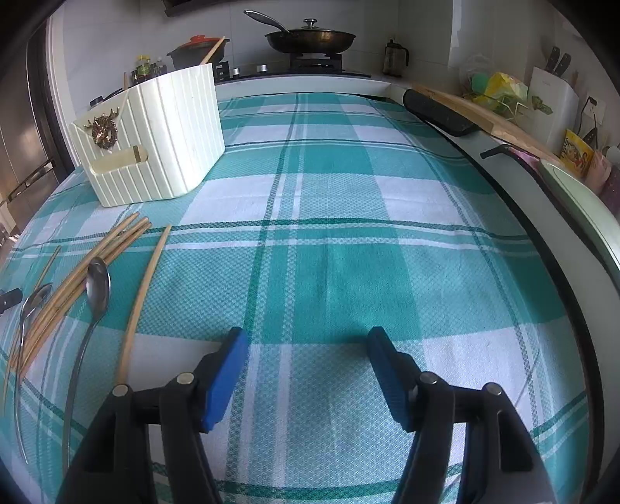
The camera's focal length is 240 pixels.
Estimate how far from the lens the spot at pixel (441,116) is.
1. 16.5 cm
2. 4.5 cm
3. 8.7 cm
4. 31.6 cm

4

Next, the distance between the spot at pixel (457,231) and the spot at pixel (493,364).
1. 18.0 cm
2. 11.5 cm

2

how far away is the spot at pixel (423,111) from the camera in this shot
1. 36.9 cm
2. 22.0 cm
3. 103.9 cm
4. 61.9 cm

1

Between the spot at pixel (493,364) and the spot at pixel (266,238), which is nearer the lens?
1. the spot at pixel (266,238)
2. the spot at pixel (493,364)

2

Along the viewing direction, how far away is the spot at pixel (171,327)?
1. 3.9 cm
2. 11.9 cm
3. 6.8 cm

2

